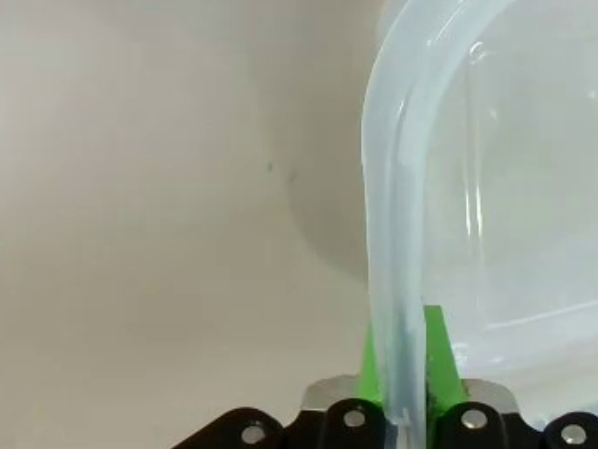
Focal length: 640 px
(1) Find the distance between the point at [486, 156] and the camera.
Solution: 21.0 centimetres
(2) The point at [304, 95] is less than 50 centimetres from camera, true?
Solution: Yes
(3) Tell me the distance between the point at [304, 95] and the point at [186, 360].
Solution: 12.0 centimetres
(4) The point at [153, 186] closer than the point at [186, 360]?
Solution: Yes
(5) Estimate how far from the lens the point at [537, 314] is.
Solution: 24.2 centimetres
(6) What is the depth value of the point at [7, 14]?
Solution: 19.3 centimetres
